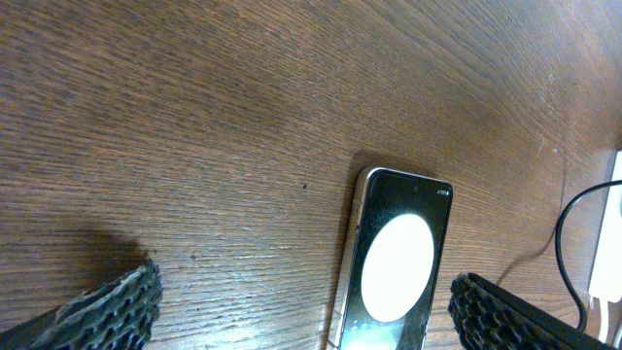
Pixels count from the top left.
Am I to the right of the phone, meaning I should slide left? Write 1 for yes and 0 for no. 0
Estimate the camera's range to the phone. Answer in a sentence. The photo places the phone at a depth of 15.4 cm.
